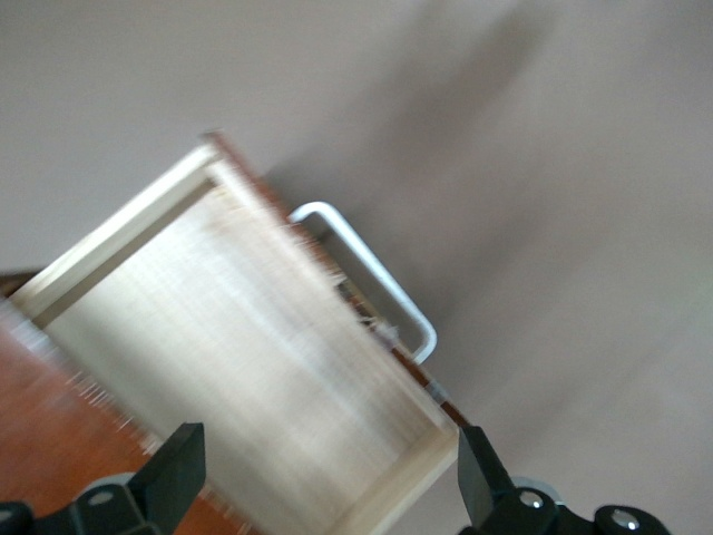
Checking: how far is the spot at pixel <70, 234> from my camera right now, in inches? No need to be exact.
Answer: 18 in
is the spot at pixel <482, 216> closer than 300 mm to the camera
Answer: no
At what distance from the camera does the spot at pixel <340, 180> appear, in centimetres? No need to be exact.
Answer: 49 cm
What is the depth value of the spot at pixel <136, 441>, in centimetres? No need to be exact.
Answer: 27 cm
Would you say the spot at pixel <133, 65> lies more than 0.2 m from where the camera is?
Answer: yes
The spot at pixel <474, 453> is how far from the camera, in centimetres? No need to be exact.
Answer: 13 cm
